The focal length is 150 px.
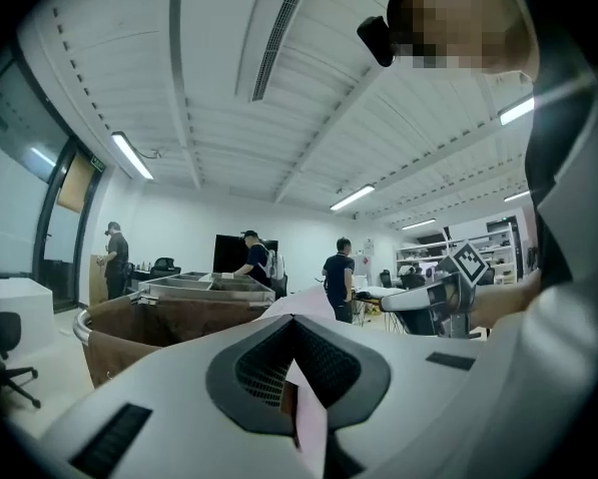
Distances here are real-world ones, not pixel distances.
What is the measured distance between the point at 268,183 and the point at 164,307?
330.7cm

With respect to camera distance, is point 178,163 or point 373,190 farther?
point 373,190

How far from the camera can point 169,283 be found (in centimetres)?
53.4

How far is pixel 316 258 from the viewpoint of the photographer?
4037 mm

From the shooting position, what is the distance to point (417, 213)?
4.322 m

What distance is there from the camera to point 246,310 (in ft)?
1.439

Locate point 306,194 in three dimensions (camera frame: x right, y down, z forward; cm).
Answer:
(18.4, -116.1, 382.7)

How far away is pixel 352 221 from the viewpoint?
4.895 metres

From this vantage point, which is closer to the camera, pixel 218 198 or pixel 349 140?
pixel 349 140

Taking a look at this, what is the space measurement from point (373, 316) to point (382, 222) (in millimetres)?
3567

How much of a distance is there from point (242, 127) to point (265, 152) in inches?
24.01

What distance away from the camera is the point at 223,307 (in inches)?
16.23

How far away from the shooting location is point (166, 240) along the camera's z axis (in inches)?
100.40

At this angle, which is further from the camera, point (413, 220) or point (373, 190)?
point (413, 220)

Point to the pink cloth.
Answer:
(312, 300)

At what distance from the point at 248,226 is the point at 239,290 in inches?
115.54

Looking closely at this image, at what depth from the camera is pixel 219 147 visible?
2021 millimetres

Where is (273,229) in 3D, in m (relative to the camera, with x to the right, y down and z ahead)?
(-0.616, -0.235, 3.667)
